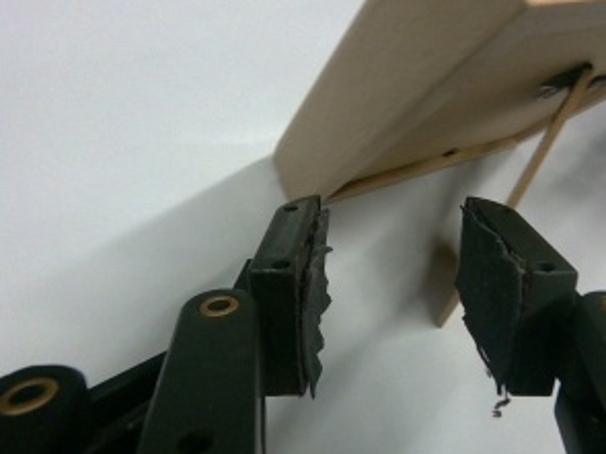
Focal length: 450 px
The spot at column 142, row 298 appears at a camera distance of 145mm.
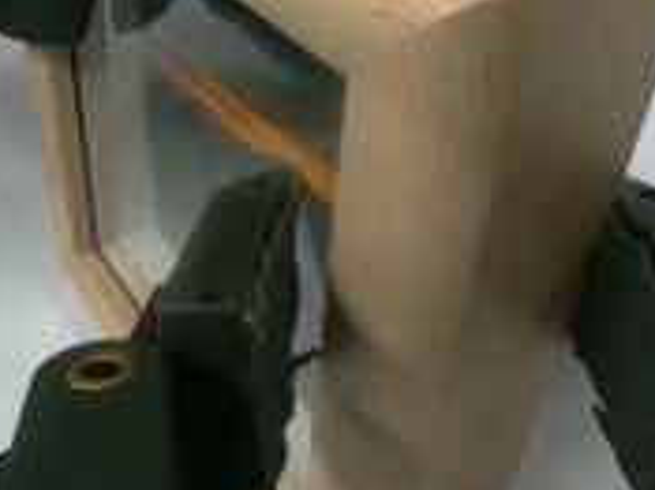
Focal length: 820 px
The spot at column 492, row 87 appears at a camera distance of 63mm.
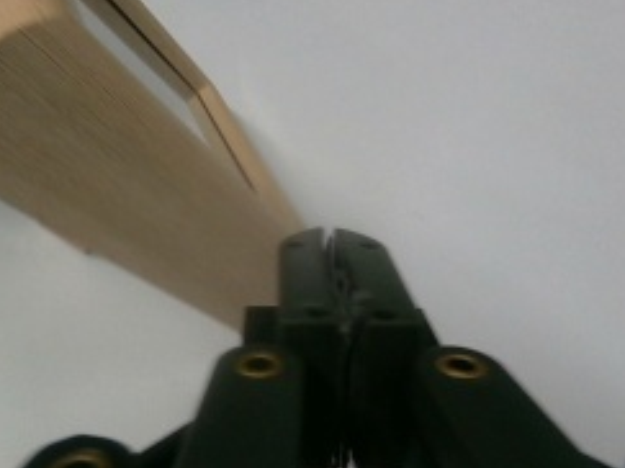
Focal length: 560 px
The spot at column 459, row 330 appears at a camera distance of 173mm.
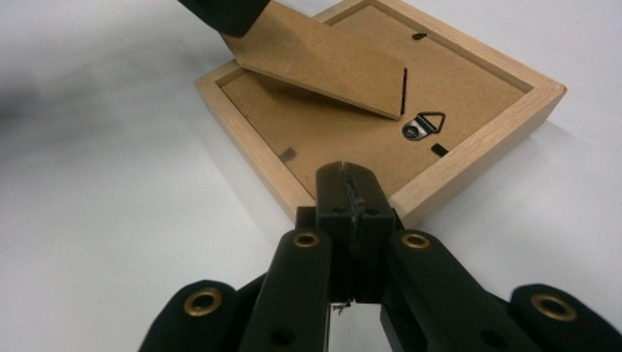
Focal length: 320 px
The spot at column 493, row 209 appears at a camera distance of 136mm.
